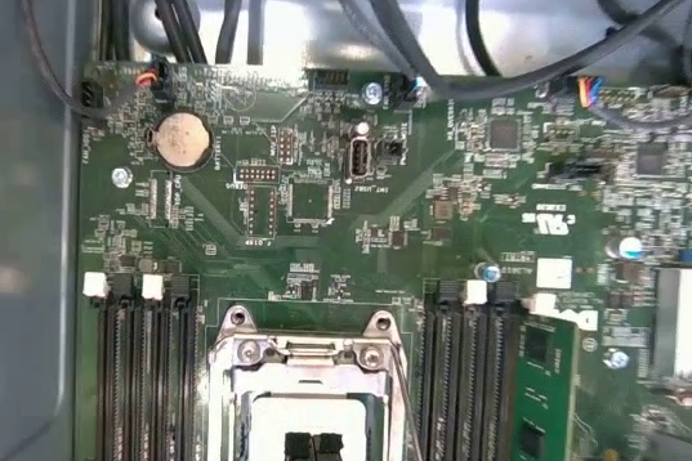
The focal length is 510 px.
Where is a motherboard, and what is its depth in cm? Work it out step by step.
Position in the image: (335, 251)
Edges: (79, 301), (688, 308)
Span in pixels = √((688 − 79)² + (308 − 301)²) = 609 px
Actual span ≈ 23.1 cm
Distance from the camera = focal length × actual span ÷ span in pixels = 510 × 23.1 ÷ 609 = 19.3 cm
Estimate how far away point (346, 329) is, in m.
0.198
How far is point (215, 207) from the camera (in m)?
0.196
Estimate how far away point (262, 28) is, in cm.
20.8
